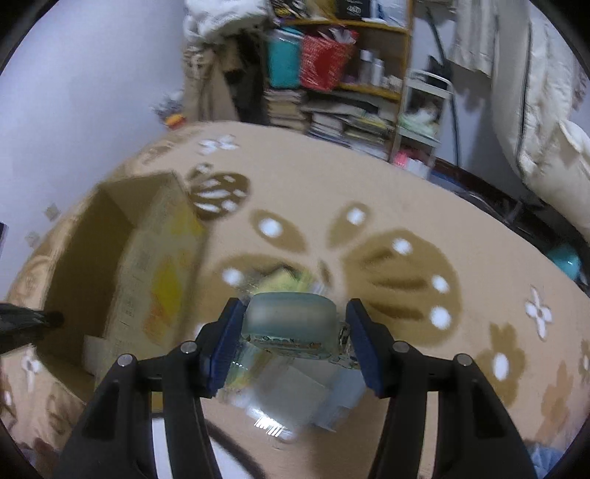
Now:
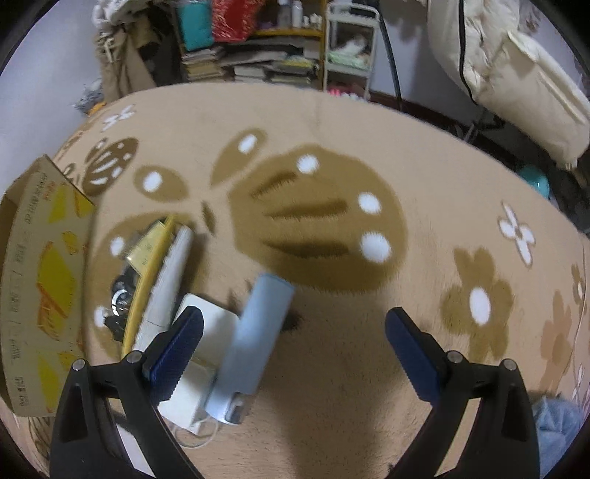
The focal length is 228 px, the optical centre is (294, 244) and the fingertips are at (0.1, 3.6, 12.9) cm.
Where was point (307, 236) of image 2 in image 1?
[398, 303]
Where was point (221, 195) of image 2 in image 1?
[336, 259]
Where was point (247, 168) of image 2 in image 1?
[357, 239]
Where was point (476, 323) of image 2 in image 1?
[497, 379]
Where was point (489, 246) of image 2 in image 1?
[514, 323]
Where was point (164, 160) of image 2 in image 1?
[281, 210]
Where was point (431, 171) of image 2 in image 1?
[484, 260]
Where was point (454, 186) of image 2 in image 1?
[499, 273]
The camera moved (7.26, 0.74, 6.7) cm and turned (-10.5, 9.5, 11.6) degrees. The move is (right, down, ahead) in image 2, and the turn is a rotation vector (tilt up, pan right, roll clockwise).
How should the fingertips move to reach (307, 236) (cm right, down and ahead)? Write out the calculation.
Match in image 1: (398, 303)
Lens distortion: too large to triangulate
Estimated depth ~ 18.6 cm
Right of the camera = (x - centre x) * depth / focal length = (307 - 294) * 18.6 / 228 = 1.1 cm
Down from the camera = (y - centre y) * depth / focal length = (236 - 244) * 18.6 / 228 = -0.7 cm
From the fingertips = (right, down, depth) - fingertips = (1.1, -0.7, 18.6) - (0.1, 3.6, 12.9) = (1.0, -4.3, 5.7) cm
Between the fingers? no
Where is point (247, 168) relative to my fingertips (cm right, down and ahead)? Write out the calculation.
Match in image 1: (357, 239)
Lens distortion: too large to triangulate
Estimated depth ~ 21.9 cm
Right of the camera ~ -4.7 cm
Down from the camera ~ -7.8 cm
From the fingertips = (right, down, depth) - fingertips = (-4.7, -7.8, 21.9) - (0.1, 3.6, 12.9) = (-4.8, -11.4, 9.0) cm
Between the fingers? no
